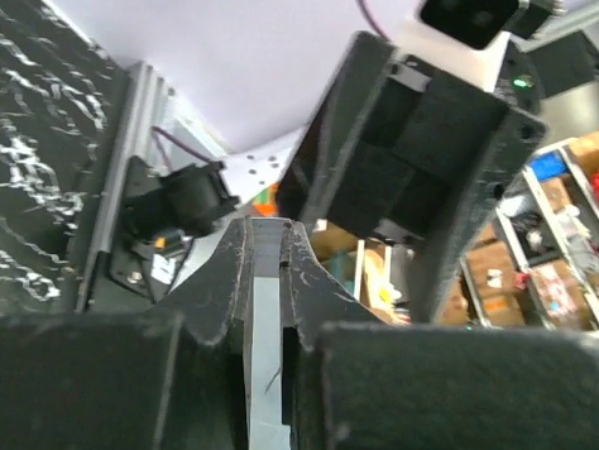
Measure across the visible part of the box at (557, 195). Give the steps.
True span ≈ 22.7 cm
Edge pixels: (550, 179), (564, 208)
Span in pixels = √((564 - 550)² + (208 - 179)²) = 32 px
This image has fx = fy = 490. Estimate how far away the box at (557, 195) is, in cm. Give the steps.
Depth = focal length · true span / span in pixels = 490 · 22.7 / 32 = 347.6 cm
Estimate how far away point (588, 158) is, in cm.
356.5
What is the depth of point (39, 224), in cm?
52.9
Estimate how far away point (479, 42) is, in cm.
24.9
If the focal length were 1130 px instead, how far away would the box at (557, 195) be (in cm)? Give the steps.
Depth = focal length · true span / span in pixels = 1130 · 22.7 / 32 = 801.6 cm
